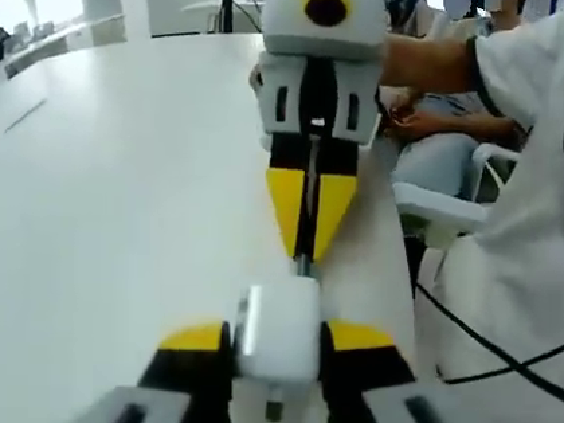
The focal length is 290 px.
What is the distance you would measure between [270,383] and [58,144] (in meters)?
0.348

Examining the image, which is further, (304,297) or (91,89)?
(91,89)

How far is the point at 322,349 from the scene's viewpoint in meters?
0.100

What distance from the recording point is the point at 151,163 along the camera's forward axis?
23.3 centimetres

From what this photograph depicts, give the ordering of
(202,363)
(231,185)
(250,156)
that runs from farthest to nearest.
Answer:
(250,156) > (231,185) > (202,363)

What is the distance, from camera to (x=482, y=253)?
0.313 metres

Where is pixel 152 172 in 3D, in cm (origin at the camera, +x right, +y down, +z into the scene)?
(-11.2, -3.2, 22.4)

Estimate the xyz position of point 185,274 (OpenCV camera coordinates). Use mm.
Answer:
(-57, 38, 159)

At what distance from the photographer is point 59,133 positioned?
277 millimetres

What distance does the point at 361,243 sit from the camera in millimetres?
180

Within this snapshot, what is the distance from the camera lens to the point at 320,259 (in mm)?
170

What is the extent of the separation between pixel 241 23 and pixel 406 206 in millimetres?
2128

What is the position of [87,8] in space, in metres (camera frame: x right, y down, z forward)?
(-3.105, -3.199, 2.831)

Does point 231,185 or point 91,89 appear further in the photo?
point 91,89

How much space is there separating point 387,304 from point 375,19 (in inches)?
6.36

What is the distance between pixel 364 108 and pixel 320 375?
0.147m

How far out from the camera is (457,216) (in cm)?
45.1

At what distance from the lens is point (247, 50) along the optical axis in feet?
1.671

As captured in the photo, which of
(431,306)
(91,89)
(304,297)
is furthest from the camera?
(91,89)

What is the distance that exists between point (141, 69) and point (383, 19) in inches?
18.97

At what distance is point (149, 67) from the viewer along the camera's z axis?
1.456ft

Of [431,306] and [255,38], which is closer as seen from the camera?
[431,306]

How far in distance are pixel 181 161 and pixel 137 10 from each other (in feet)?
15.696
